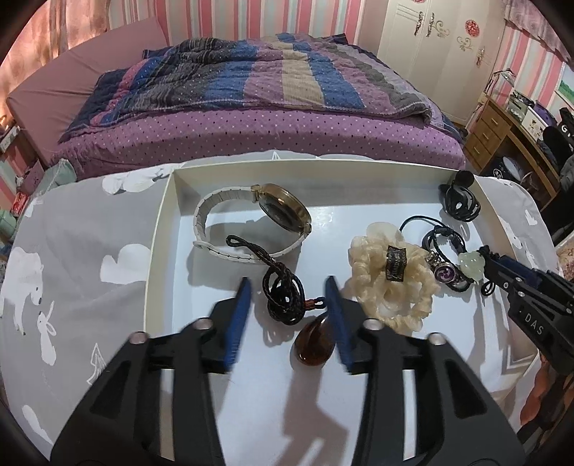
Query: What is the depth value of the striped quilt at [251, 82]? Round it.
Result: 0.80 metres
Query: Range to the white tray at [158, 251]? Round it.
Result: 0.13 metres
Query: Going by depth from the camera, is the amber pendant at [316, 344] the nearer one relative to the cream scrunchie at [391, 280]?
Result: Yes
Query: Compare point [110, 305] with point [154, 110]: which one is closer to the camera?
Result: Point [110, 305]
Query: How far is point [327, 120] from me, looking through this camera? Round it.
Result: 0.76 metres
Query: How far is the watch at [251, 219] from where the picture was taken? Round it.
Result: 0.18 metres
